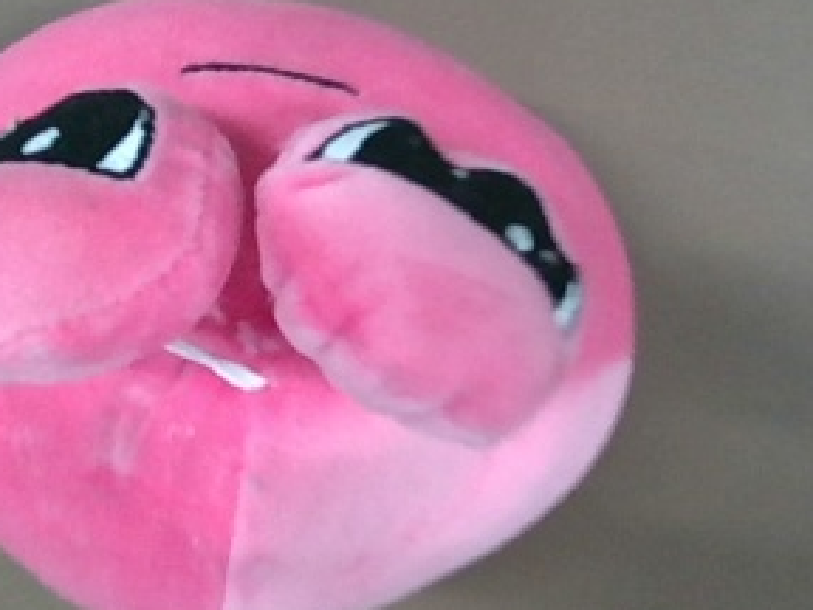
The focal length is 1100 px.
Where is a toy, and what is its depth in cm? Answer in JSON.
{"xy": [167, 388], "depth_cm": 20.3}
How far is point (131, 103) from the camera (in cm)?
17.7
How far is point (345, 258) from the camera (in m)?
0.158
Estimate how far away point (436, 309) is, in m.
0.154
